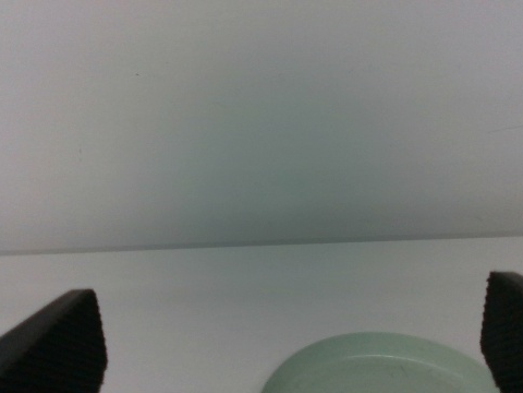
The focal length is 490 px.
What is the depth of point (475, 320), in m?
0.470
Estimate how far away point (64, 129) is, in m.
0.622
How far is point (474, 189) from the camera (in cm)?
67.3
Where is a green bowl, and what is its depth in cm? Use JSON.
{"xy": [357, 361], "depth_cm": 41.6}
